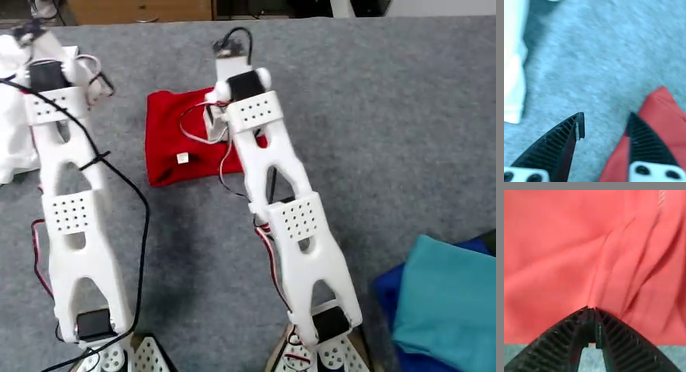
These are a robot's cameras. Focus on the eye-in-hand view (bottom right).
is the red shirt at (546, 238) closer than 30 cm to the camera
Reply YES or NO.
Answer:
YES
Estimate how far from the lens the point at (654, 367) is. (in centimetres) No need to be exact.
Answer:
~9 cm
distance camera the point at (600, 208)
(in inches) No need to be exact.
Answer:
~6 in
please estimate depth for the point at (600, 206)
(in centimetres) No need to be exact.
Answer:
~16 cm
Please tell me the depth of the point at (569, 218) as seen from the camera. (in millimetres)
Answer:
~169 mm
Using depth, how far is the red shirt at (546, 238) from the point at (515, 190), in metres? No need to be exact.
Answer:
~0.03 m
